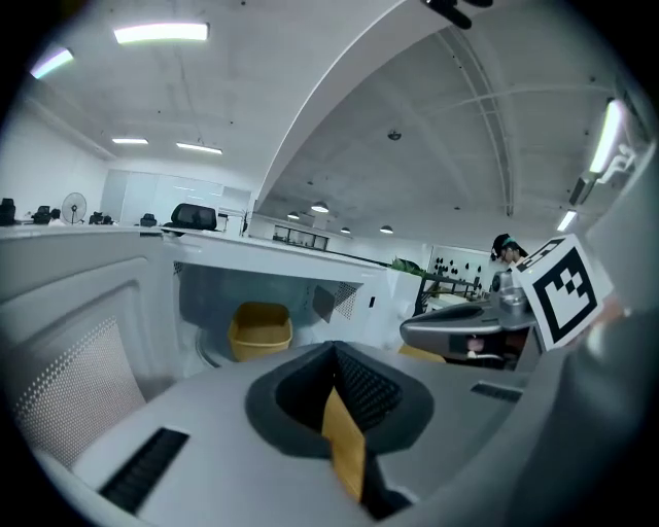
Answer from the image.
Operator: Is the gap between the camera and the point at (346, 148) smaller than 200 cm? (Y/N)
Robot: N
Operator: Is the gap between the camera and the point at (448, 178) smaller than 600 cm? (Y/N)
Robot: Y
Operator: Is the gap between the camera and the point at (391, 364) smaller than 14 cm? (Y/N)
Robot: Y
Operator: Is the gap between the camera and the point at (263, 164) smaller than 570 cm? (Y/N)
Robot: Y
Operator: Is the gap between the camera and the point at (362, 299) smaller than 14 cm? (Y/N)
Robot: N
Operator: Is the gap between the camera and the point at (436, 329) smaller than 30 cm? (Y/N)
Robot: Y
